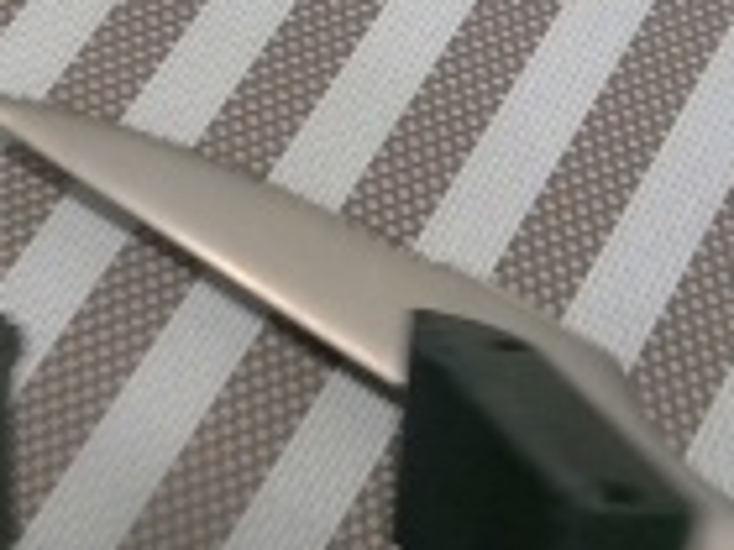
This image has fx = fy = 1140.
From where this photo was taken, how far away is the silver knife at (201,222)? 0.156 metres.
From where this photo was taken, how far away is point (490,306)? 0.161 metres.
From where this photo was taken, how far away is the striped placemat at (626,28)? 0.186 metres.
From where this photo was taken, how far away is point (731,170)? 0.181 metres.
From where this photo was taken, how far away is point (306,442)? 0.153 metres.
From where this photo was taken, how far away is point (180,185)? 0.157 metres.
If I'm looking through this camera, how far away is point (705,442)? 0.166 metres.
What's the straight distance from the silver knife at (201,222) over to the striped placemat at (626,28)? 0.073 metres.
